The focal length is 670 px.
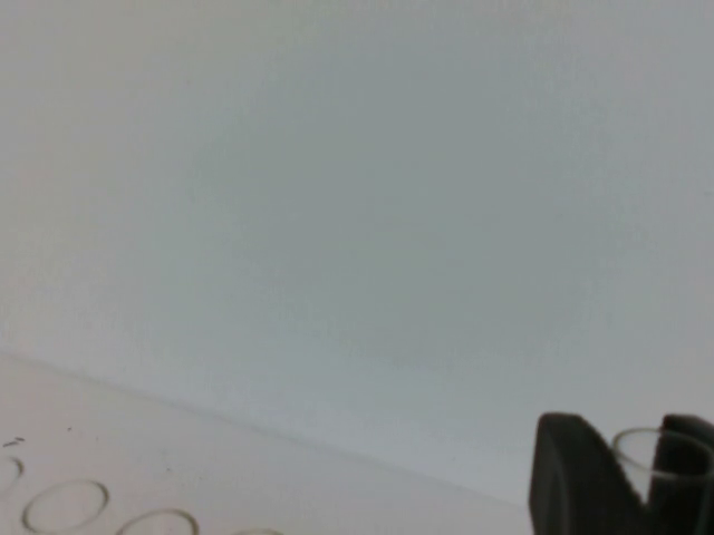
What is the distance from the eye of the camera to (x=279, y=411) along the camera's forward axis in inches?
14.98

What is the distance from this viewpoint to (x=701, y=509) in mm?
100

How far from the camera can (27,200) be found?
1.331ft

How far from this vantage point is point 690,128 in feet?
0.835

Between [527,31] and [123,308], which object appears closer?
[527,31]

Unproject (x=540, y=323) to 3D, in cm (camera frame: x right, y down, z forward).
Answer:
(8.6, 2.2, 30.3)

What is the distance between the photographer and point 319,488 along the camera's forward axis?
13.02 inches

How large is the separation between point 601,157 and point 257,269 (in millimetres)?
176

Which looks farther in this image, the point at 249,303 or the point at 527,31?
the point at 249,303

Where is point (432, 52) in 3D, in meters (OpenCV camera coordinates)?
(0.035, -0.092, 0.279)

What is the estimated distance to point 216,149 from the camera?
1.105 feet

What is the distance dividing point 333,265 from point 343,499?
11.3 centimetres

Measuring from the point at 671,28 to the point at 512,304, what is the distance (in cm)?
12.6

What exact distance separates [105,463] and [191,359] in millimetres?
74

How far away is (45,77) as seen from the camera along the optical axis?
1.200 feet

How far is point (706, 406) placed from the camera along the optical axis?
28.8 centimetres

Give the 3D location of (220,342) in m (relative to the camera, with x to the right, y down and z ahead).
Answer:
(-0.072, 0.038, 0.381)

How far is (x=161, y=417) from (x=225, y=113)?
176mm

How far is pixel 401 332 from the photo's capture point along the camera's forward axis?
33.1cm

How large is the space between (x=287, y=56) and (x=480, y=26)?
8.7 centimetres
